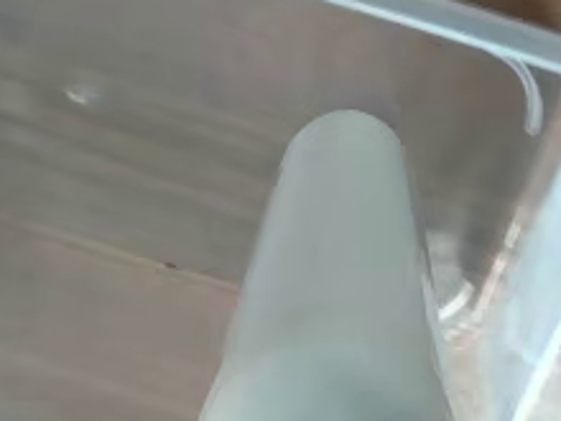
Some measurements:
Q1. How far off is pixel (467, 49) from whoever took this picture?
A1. 25.6 cm

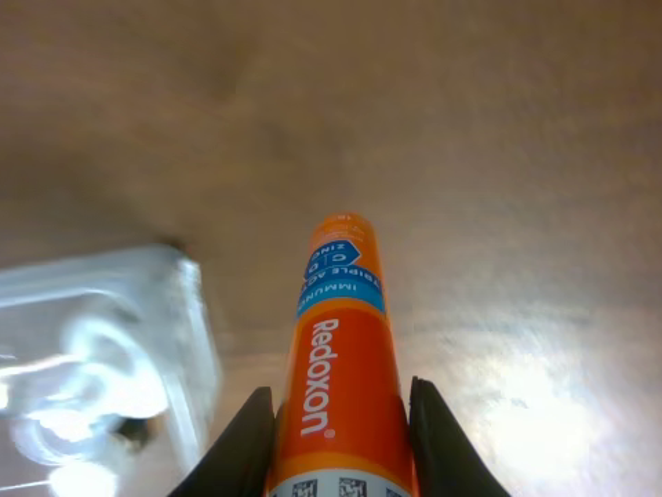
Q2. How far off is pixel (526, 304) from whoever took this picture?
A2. 30.6 cm

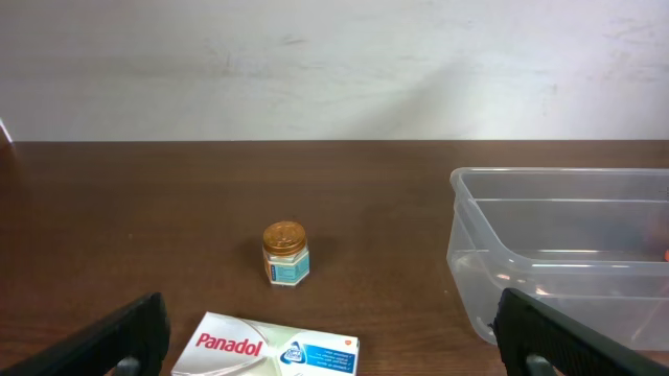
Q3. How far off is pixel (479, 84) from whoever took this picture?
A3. 58.8 cm

